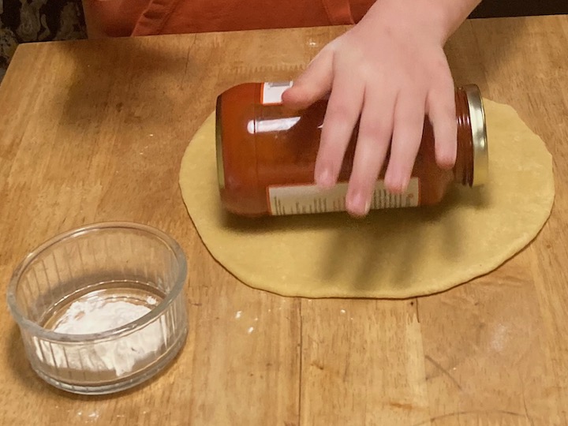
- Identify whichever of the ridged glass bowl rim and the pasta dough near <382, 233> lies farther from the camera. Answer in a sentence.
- It's the pasta dough.
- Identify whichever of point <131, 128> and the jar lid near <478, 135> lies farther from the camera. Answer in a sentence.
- It's point <131, 128>.
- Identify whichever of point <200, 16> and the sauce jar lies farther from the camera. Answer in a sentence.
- It's point <200, 16>.
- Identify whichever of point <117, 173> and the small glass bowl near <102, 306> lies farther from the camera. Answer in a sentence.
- It's point <117, 173>.
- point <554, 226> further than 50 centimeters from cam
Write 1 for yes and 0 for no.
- 1
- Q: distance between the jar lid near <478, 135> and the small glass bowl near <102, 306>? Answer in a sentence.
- The distance is about 25.3 centimeters.
